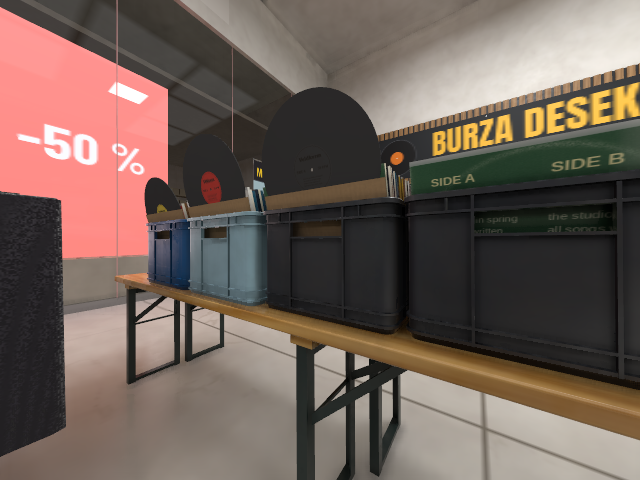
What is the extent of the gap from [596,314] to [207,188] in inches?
32.24

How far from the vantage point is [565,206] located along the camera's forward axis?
28.9 cm

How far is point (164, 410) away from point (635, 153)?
4.614ft

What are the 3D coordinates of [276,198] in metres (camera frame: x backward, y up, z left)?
(-0.561, 0.102, 0.107)

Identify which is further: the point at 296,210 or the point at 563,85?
the point at 563,85

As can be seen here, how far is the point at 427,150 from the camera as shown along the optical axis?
4453 millimetres

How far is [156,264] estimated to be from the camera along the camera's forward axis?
92.0cm

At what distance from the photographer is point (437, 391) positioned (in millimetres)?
1015

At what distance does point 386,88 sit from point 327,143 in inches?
221.69

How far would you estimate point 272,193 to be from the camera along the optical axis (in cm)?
56.7

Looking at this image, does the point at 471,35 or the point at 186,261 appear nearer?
the point at 186,261

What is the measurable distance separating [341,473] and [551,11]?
612.8 cm

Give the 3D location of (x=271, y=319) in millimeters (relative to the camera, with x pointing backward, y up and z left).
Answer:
(-515, -180, 110)

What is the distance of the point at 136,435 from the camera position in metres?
0.791

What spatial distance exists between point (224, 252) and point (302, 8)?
5493 millimetres

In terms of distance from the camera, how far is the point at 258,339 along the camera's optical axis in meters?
1.561

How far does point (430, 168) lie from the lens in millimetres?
373

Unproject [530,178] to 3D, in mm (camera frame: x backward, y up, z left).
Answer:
(-310, 84, -286)

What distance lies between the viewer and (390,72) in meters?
4.889

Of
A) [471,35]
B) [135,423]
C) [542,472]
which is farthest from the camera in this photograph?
[471,35]

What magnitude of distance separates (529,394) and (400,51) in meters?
6.273

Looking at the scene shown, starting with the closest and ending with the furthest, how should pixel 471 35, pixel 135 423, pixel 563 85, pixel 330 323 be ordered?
pixel 330 323 → pixel 135 423 → pixel 563 85 → pixel 471 35

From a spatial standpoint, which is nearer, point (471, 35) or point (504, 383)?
point (504, 383)
